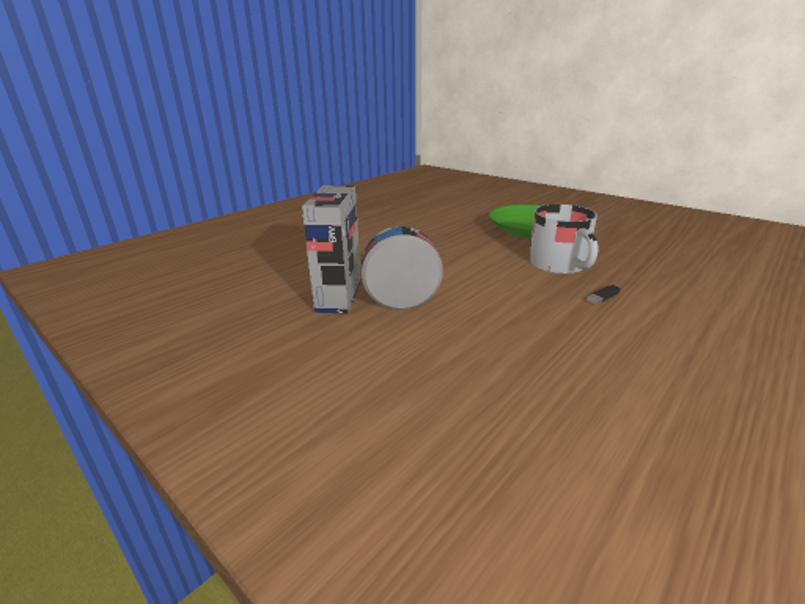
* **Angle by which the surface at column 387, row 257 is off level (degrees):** 90 deg
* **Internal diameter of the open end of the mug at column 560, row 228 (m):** 0.072 m
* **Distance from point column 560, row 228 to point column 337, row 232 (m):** 0.273 m
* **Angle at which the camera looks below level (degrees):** 28 deg
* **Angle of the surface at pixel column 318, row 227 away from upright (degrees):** 0 deg
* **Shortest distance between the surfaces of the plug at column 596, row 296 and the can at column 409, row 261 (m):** 0.165 m
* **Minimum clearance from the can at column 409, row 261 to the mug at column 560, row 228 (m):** 0.152 m
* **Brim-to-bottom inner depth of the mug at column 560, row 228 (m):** 0.064 m
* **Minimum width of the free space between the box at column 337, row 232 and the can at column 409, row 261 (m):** 0.011 m
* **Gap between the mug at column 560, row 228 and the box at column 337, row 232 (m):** 0.225 m
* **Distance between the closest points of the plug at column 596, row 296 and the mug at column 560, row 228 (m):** 0.030 m
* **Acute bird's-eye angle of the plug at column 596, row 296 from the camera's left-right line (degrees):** 37 deg
